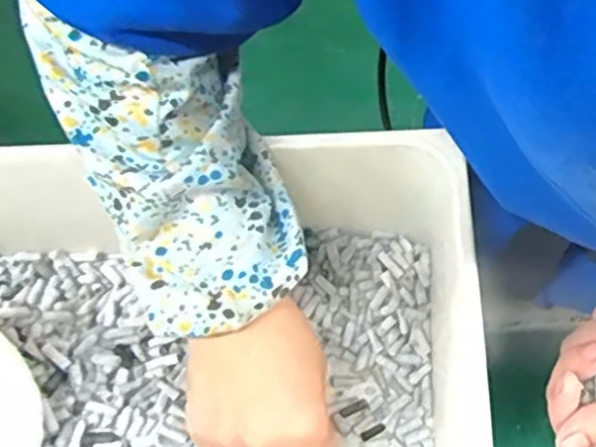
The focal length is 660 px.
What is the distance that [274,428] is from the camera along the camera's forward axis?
34.2 centimetres

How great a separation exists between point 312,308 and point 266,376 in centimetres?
9.1

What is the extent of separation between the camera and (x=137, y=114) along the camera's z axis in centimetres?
31.2

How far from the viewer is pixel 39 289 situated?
46.7 centimetres

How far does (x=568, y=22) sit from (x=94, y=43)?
7.97 inches

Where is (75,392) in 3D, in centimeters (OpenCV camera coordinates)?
(-12.0, 9.6, 42.5)

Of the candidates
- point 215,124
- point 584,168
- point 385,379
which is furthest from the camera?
point 385,379

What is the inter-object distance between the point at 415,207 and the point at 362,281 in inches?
2.40

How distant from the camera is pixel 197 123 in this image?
12.82 inches

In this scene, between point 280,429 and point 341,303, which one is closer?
point 280,429

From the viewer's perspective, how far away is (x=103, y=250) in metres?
0.481

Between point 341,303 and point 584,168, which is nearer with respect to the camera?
point 584,168

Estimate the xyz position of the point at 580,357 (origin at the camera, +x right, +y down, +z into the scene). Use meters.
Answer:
(0.126, 0.061, 0.276)

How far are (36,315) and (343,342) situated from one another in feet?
0.620

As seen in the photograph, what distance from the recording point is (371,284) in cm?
42.6

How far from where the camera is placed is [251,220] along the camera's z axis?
1.136 feet

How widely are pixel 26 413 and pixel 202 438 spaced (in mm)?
101

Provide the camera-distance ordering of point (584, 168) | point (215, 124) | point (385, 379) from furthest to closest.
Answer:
point (385, 379) > point (215, 124) > point (584, 168)

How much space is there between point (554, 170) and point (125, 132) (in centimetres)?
19.2

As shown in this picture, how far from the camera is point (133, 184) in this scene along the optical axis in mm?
316

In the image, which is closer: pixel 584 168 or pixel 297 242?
pixel 584 168

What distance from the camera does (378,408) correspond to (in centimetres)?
41.2

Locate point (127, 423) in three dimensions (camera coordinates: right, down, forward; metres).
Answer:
(-0.091, 0.114, 0.417)
